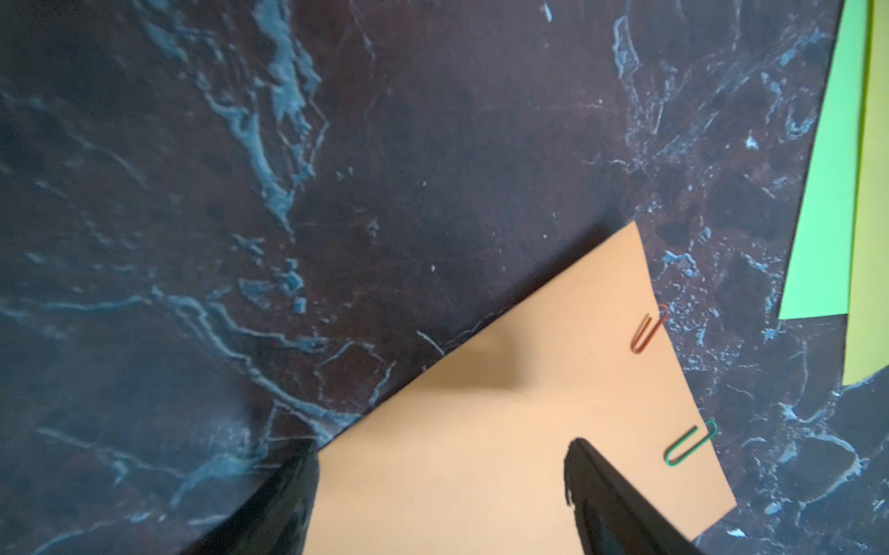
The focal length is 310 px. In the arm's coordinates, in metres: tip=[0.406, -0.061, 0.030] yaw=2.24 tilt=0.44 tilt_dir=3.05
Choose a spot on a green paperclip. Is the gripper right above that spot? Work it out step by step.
Green paperclip: pixel (708, 422)
Where the gripper would land: (433, 428)
Gap right in the image ≈ 0.135 m
Gap up in the image ≈ -0.024 m
Image right, in the arm's axes = (cos(yaw), sin(yaw)) = (cos(2.24), sin(2.24)) = (-0.620, 0.784)
Image up, in the arm's axes = (-sin(yaw), cos(yaw)) = (-0.784, -0.620)
Move = gap right × image right + gap up × image up = 0.135 × (-0.620, 0.784) + (-0.024) × (-0.784, -0.620) = (-0.065, 0.121) m
New position = tip + move = (0.406, -0.061) + (-0.065, 0.121) = (0.341, 0.060) m
Length of the move = √((-0.065)² + 0.121²) = 0.137 m
Lined up (within 0.02 m)? 0.137 ≥ 0.02, so no
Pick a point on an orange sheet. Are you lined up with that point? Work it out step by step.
Orange sheet: pixel (442, 478)
Where the gripper would land: (433, 428)
Gap right in the image ≈ 0.003 m
Gap up in the image ≈ -0.019 m
Image right, in the arm's axes = (cos(yaw), sin(yaw)) = (cos(2.24), sin(2.24)) = (-0.620, 0.784)
Image up, in the arm's axes = (-sin(yaw), cos(yaw)) = (-0.784, -0.620)
Move = gap right × image right + gap up × image up = 0.003 × (-0.620, 0.784) + (-0.019) × (-0.784, -0.620) = (0.013, 0.014) m
New position = tip + move = (0.406, -0.061) + (0.013, 0.014) = (0.419, -0.047) m
Length of the move = √(0.013² + 0.014²) = 0.019 m
Lined up (within 0.02 m)? 0.019 < 0.02, so yes
